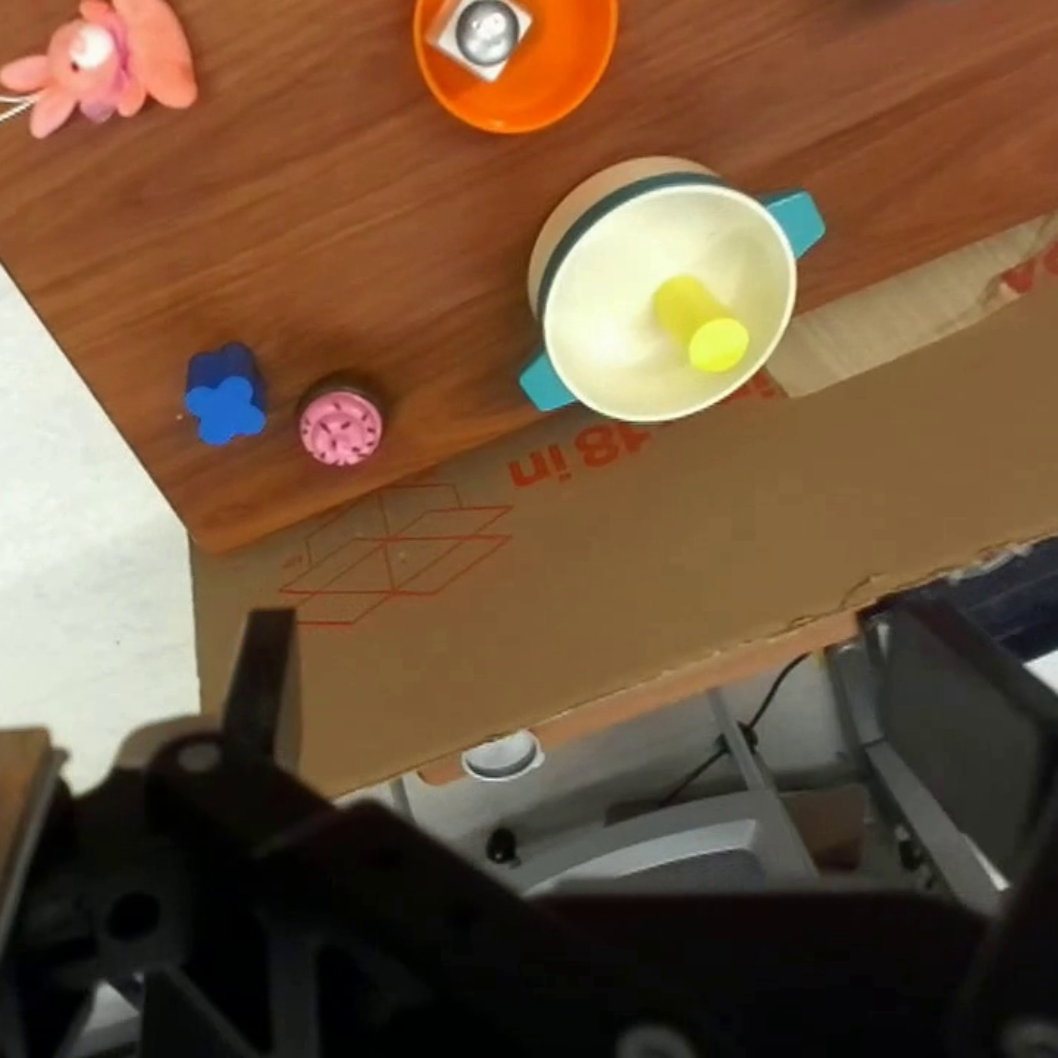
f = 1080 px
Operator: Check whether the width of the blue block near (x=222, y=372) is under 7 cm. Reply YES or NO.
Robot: YES
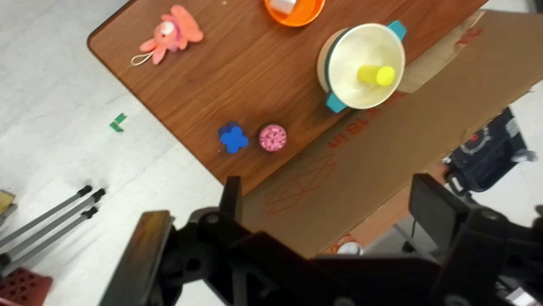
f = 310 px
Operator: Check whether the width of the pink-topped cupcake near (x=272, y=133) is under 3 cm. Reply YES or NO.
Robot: NO
